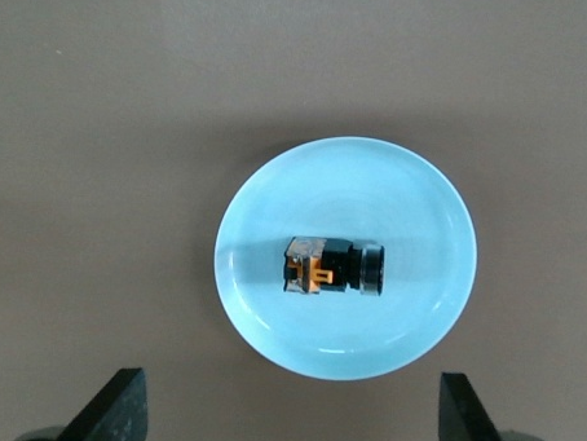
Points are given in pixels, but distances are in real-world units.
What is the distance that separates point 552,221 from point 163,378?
12.62 inches

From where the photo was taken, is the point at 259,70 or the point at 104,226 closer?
the point at 259,70

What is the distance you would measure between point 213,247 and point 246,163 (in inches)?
2.65

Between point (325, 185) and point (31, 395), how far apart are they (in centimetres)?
28.5

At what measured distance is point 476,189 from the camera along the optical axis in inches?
13.82

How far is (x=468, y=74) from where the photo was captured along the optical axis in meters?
0.328

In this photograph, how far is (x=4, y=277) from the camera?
38.1cm

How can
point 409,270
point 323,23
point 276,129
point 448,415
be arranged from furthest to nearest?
point 409,270, point 276,129, point 323,23, point 448,415

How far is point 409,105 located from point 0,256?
12.25 inches

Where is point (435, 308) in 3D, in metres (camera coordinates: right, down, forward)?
(0.105, 0.065, 0.367)

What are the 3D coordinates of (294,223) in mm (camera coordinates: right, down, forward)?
(1, 2, 359)

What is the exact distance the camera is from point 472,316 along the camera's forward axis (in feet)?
1.247

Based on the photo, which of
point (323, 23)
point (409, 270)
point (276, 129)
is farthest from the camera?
point (409, 270)

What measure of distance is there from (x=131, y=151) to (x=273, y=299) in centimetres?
14.6

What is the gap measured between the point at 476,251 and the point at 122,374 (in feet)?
0.937

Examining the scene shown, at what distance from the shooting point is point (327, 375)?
379 millimetres

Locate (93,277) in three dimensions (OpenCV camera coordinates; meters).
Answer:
(-0.146, 0.041, 0.379)

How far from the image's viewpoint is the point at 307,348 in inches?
15.13

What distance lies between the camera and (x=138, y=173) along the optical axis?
355 mm

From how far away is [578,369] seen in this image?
39.2 cm

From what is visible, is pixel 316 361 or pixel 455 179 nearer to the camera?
pixel 455 179

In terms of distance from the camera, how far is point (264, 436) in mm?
417
